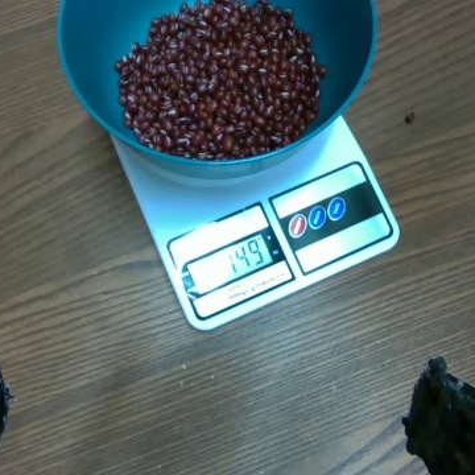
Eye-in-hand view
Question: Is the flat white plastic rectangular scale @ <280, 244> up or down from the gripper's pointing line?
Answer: Down.

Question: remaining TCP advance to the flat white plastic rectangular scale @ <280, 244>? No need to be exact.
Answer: ~18 cm.

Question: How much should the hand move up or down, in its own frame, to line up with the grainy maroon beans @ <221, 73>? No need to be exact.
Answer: Up: 5 cm.

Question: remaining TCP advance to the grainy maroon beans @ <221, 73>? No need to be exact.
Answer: ~21 cm.

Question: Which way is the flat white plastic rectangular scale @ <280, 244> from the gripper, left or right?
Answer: Right.

